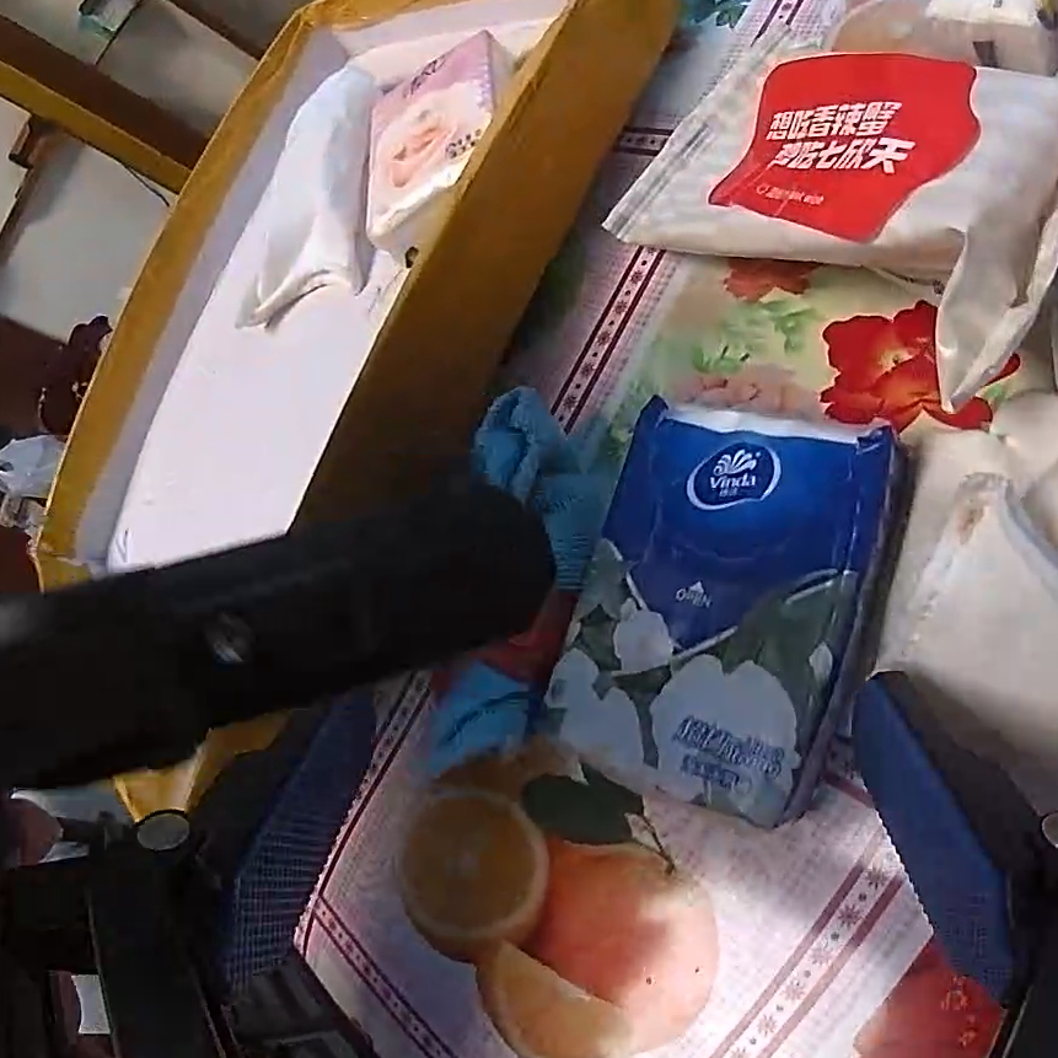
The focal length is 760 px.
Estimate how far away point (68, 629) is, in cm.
5.4
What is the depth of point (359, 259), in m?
0.26
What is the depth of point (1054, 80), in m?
0.10
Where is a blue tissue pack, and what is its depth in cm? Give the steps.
Pixel: (713, 658)
Opposite edges: (668, 794), (795, 422)
Size in pixels = sqrt((795 - 668)^2 + (794 - 422)^2) = 393 px
Real size: about 7.0 cm
Depth = focal length * real size / size in pixels = 760 * 7.0 / 393 = 13.5 cm
